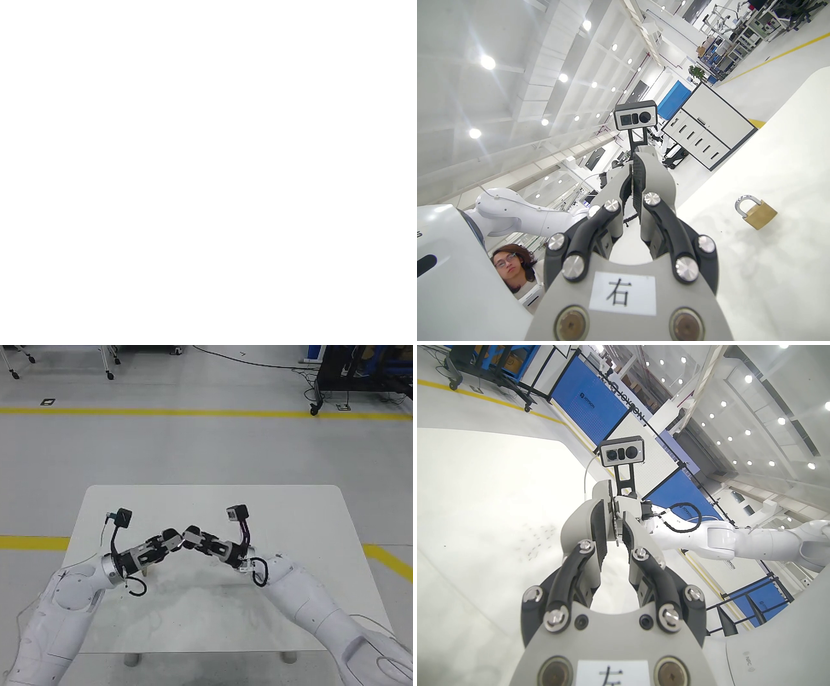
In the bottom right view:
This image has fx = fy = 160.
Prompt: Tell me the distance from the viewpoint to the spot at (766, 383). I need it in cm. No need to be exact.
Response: 300 cm

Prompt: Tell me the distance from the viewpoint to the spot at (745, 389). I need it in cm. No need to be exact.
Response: 355 cm

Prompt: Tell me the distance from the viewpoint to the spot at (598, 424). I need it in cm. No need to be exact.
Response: 309 cm

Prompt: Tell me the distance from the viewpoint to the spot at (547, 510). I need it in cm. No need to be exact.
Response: 40 cm

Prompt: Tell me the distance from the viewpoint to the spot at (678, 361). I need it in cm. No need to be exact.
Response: 426 cm

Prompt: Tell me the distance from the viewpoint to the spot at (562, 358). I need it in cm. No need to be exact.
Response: 258 cm

